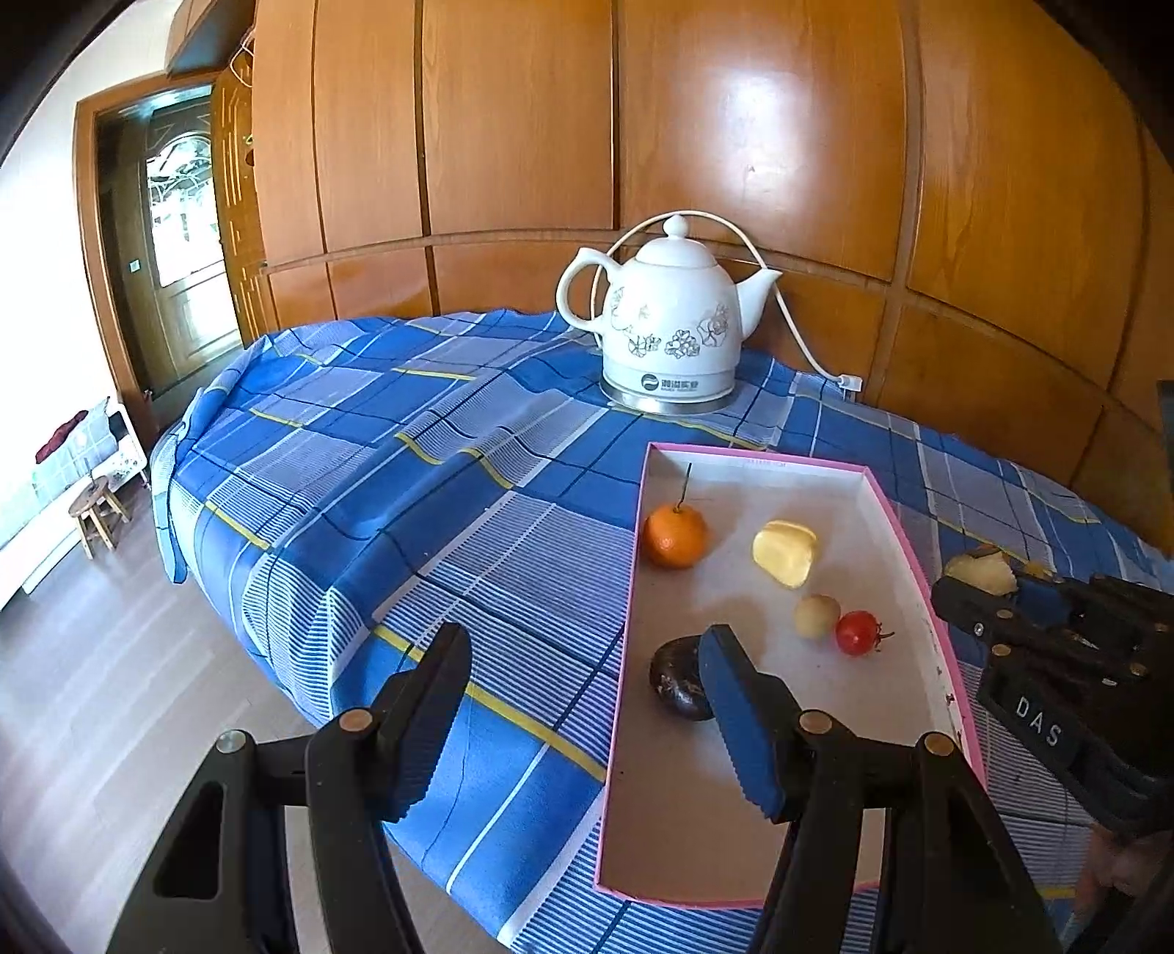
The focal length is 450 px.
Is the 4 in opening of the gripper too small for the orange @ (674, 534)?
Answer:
nope
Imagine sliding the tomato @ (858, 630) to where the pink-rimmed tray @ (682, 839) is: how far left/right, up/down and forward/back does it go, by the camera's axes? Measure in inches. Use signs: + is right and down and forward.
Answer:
(-4.3, 3.0, -2.2)
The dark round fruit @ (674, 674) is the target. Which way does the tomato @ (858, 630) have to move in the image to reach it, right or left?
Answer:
left
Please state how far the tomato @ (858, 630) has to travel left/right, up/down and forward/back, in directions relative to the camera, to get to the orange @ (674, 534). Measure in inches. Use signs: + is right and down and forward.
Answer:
(-3.8, -2.1, 2.2)
